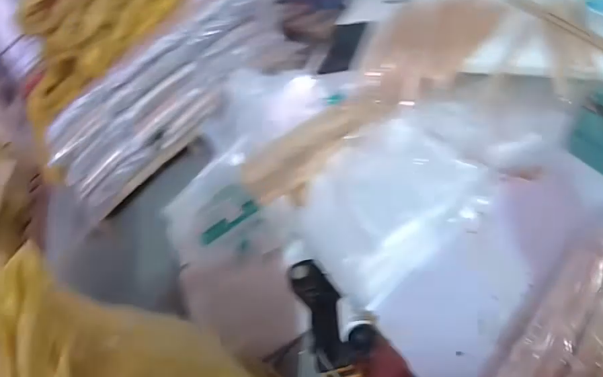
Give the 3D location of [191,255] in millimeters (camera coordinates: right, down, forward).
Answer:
(-345, 190, 1231)

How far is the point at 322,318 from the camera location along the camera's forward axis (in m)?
0.743

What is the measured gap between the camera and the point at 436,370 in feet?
1.355

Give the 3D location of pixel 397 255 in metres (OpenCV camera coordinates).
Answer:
(0.126, 0.090, 0.532)

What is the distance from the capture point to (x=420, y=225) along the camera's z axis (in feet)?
1.777

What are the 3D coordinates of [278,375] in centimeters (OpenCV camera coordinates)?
(-7.8, 44.8, 94.5)

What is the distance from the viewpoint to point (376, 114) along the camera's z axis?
2.010 ft

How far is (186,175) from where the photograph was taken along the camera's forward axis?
5.115 feet

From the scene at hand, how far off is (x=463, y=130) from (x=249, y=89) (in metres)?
1.117

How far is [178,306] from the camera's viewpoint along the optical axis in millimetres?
1226

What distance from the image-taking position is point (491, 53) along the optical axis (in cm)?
55.6

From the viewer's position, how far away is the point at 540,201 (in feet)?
1.635

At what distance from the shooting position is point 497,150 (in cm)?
53.9
